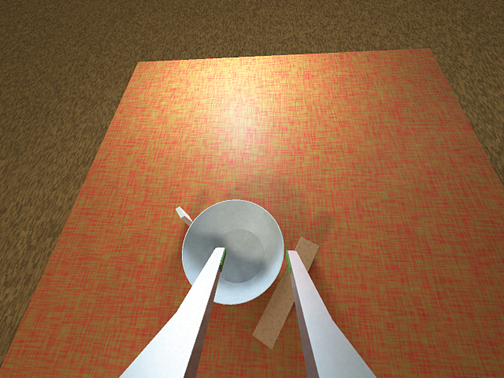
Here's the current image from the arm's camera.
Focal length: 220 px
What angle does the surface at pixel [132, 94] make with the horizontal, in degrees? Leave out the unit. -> 0
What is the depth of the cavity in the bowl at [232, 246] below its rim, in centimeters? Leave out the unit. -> 7
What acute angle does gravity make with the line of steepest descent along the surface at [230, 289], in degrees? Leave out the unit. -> 29
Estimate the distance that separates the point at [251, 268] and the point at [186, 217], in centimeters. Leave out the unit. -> 14
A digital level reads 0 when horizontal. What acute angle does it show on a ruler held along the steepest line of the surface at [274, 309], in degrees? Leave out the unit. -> 0
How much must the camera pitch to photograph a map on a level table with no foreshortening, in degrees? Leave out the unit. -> 27
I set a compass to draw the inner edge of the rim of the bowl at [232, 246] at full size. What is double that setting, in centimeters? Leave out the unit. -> 15
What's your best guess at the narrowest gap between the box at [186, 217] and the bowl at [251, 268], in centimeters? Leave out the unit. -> 3
